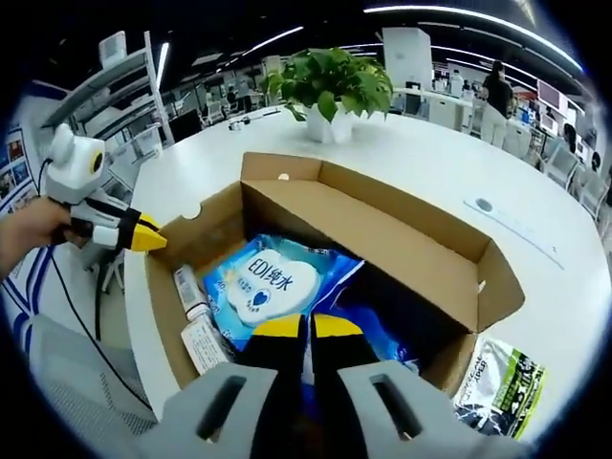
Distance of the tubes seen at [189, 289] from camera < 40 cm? Yes
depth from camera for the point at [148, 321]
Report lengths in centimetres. Approximately 19.6 cm
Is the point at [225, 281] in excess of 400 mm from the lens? No
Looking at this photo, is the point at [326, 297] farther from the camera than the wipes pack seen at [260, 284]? No
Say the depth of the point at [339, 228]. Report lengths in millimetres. Approximately 177 mm
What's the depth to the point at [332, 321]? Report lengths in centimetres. Approximately 9.6 cm
